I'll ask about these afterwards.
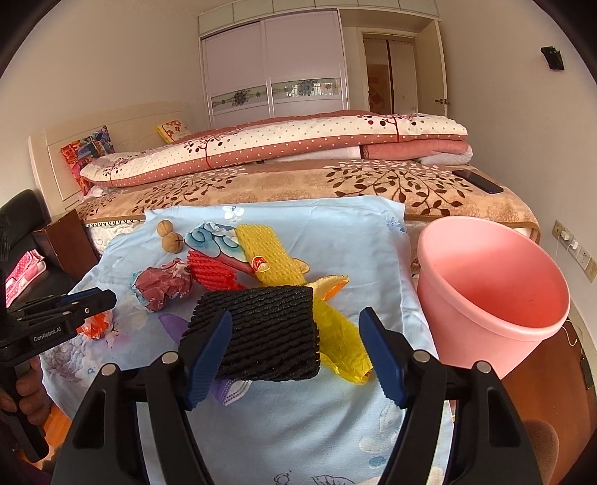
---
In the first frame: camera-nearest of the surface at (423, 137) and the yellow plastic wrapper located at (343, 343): the yellow plastic wrapper located at (343, 343)
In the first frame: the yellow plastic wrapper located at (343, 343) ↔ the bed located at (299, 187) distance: 16 inches
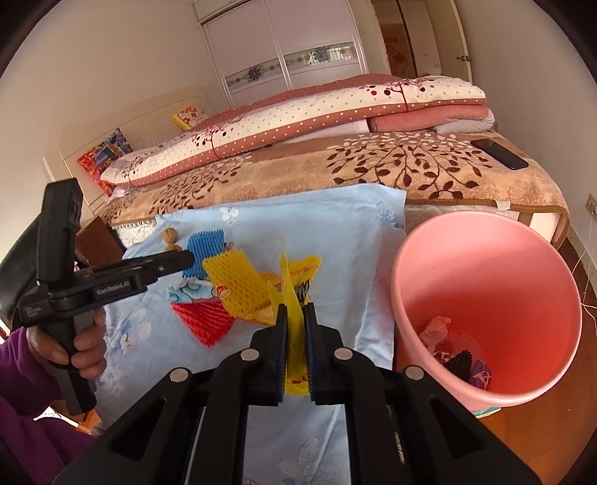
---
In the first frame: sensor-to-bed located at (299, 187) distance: 19 inches
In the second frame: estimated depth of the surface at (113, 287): 5 inches
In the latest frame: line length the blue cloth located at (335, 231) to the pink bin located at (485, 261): 8 inches
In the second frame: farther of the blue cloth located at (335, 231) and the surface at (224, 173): the surface at (224, 173)
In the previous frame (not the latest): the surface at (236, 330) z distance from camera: 6 inches
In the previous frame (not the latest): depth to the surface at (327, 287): 9 inches
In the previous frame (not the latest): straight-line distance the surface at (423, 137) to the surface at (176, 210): 27 inches
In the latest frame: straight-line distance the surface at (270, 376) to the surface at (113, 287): 5 inches
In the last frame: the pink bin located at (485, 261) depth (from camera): 9 inches
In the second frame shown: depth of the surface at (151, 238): 17 inches
